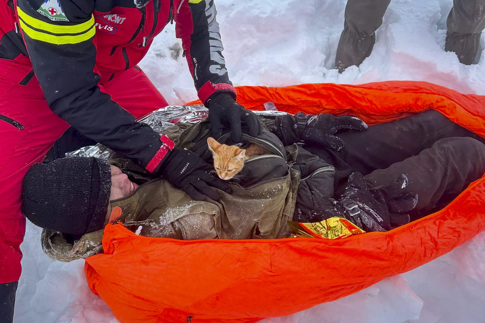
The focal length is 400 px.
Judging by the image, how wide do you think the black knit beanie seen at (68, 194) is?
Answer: about 21.0 cm
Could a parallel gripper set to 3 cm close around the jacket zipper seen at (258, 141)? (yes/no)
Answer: yes
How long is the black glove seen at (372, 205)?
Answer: about 29.0 cm
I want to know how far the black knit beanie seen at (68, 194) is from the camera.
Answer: about 94.0 cm
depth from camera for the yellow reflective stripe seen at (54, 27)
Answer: about 91.7 cm
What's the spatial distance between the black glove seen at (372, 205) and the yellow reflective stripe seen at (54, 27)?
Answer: about 92.9 cm
